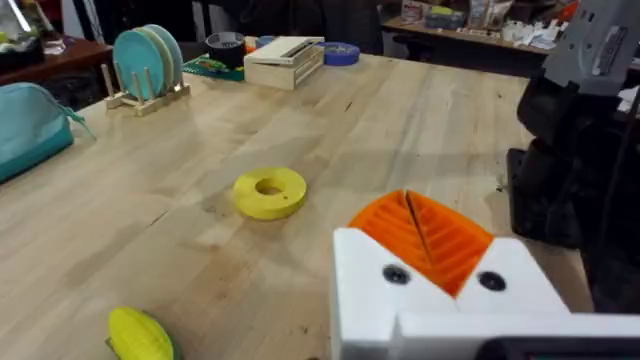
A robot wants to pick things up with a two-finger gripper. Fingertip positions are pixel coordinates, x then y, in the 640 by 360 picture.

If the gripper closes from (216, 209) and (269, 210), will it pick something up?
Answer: No

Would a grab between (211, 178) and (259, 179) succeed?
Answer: No

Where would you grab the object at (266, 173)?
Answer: [[238, 224], [270, 191]]

